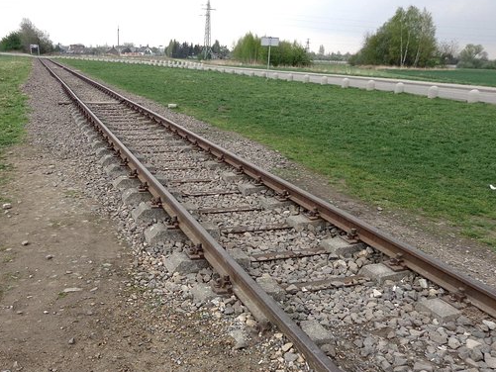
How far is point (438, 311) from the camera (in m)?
3.88
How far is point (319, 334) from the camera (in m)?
3.53
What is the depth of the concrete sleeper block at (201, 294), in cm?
415.2
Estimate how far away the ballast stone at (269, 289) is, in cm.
410.2
